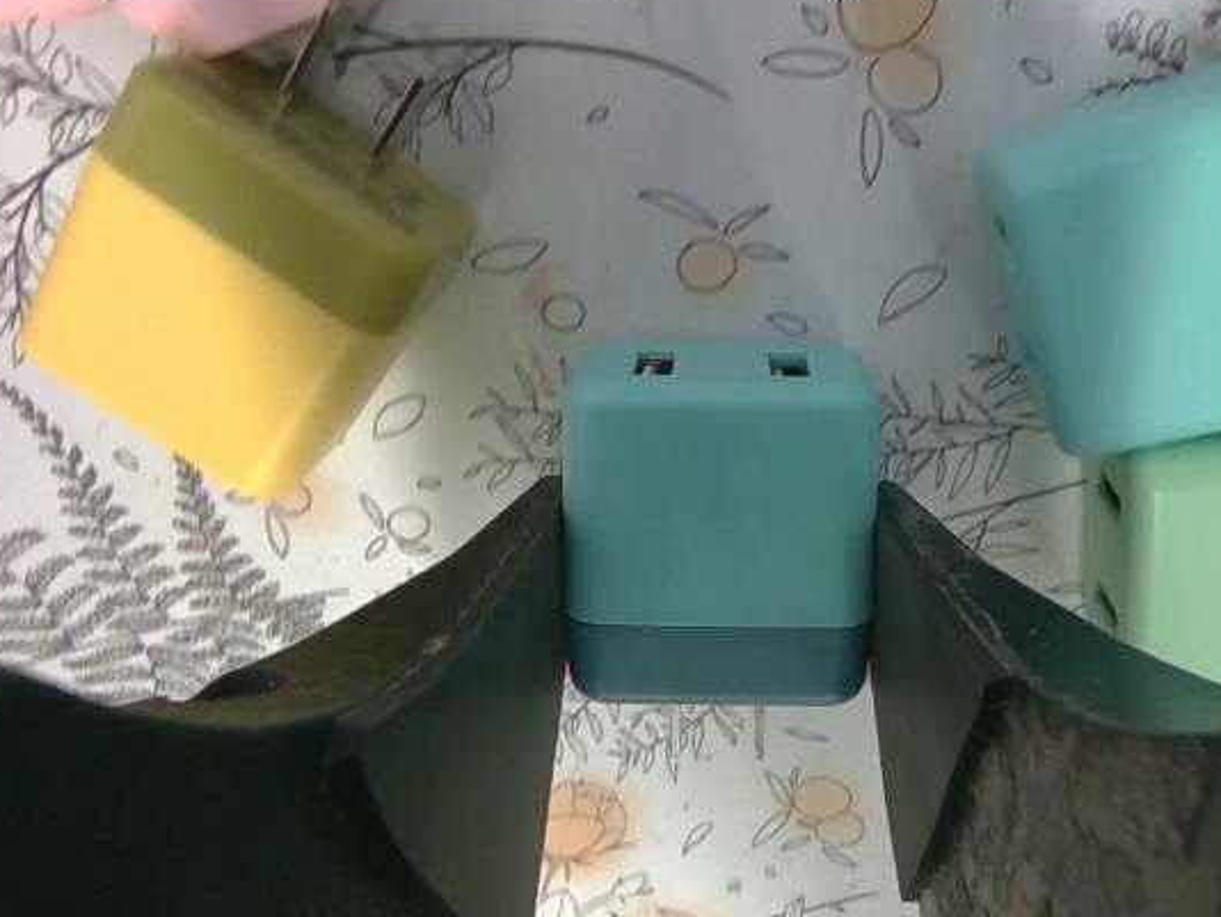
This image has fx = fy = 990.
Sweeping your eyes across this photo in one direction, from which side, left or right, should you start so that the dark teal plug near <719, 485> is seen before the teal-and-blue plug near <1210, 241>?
left
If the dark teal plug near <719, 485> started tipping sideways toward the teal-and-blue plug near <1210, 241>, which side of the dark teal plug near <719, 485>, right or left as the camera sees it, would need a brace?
right
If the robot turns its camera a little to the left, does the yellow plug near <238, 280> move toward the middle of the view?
yes
